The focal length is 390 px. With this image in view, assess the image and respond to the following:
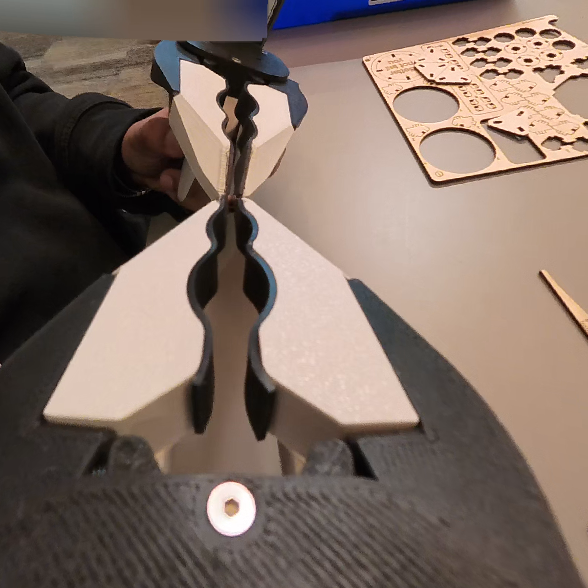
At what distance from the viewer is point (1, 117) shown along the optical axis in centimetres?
23.7

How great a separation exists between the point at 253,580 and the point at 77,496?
2.4 centimetres

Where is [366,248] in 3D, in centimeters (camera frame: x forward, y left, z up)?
(28.0, -4.7, 3.5)

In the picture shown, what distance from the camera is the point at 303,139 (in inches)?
13.16

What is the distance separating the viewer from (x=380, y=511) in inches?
2.24

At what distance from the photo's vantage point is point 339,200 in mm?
300

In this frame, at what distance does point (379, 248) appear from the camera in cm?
27.9

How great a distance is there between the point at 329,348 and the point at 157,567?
0.045m

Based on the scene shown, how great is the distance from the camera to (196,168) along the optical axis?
0.155 metres

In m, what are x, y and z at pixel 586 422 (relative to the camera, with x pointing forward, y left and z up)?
(0.228, -0.138, -0.058)

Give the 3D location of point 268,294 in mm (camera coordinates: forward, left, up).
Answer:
(98, 7, 1)

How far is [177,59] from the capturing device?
0.187 m

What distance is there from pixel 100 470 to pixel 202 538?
2.0 cm

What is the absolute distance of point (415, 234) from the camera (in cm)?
28.3

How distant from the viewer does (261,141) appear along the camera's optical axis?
167 mm

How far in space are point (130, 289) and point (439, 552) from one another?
70 mm
